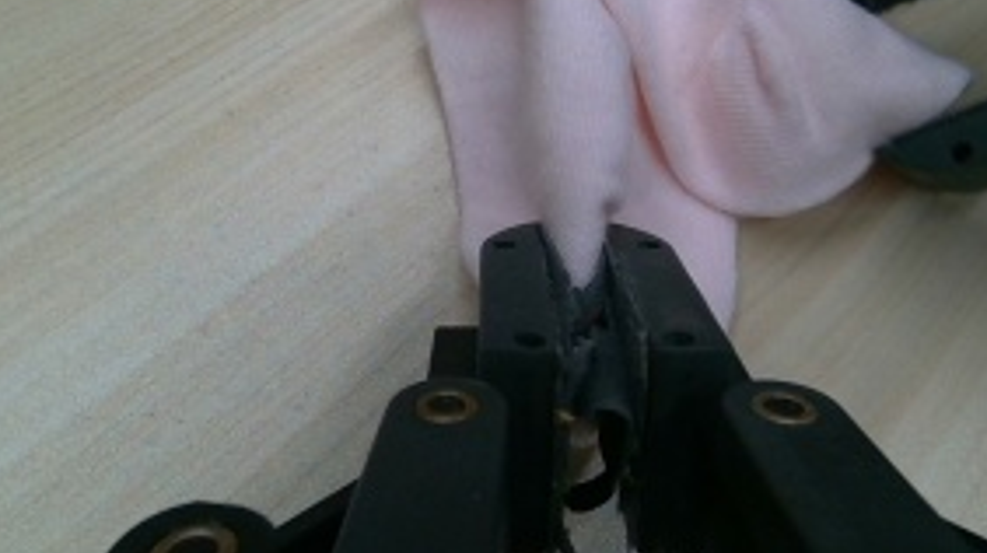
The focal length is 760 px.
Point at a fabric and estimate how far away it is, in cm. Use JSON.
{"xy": [677, 89], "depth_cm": 10.7}
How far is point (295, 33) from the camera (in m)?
0.135
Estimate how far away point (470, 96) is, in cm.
11.8
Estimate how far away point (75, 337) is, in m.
0.107
